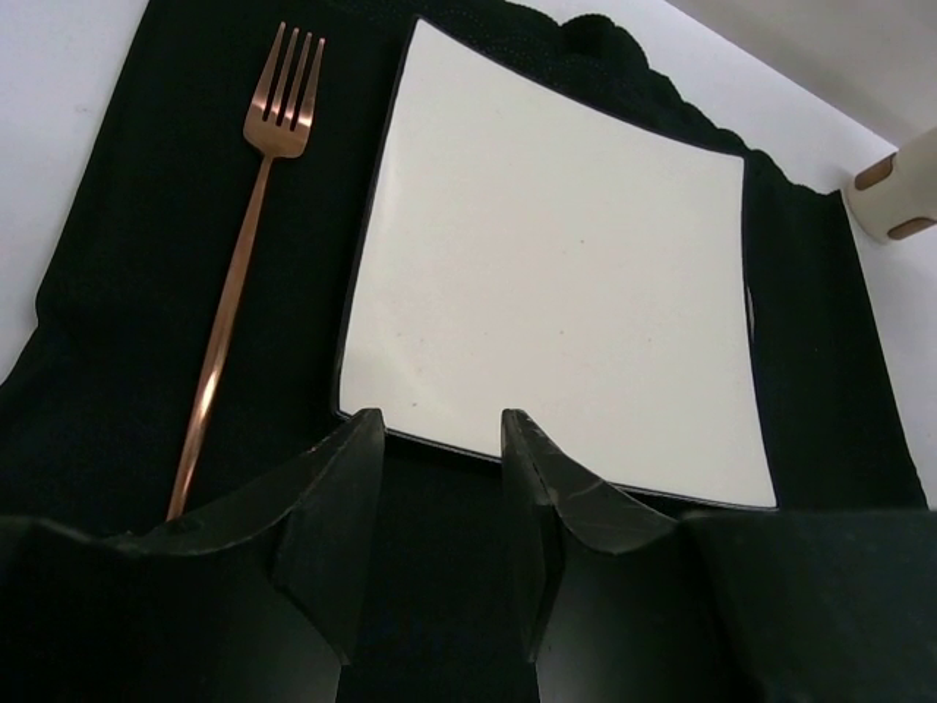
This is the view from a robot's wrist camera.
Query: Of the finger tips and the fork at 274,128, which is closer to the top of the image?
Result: the fork at 274,128
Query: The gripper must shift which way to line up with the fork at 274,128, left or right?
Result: left
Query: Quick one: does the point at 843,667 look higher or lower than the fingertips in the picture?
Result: lower
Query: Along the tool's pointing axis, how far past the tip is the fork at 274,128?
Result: 5.8 in
